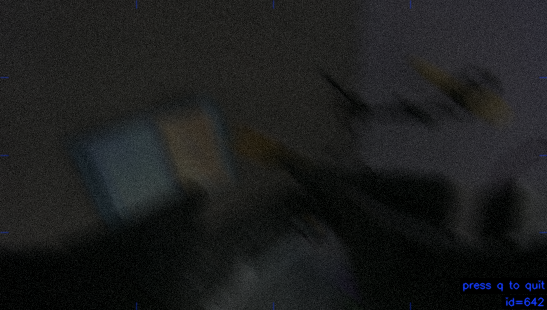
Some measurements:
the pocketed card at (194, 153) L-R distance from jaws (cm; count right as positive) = -8.7
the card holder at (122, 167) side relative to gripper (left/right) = left
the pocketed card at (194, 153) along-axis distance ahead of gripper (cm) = 12.5
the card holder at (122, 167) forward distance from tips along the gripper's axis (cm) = 8.0
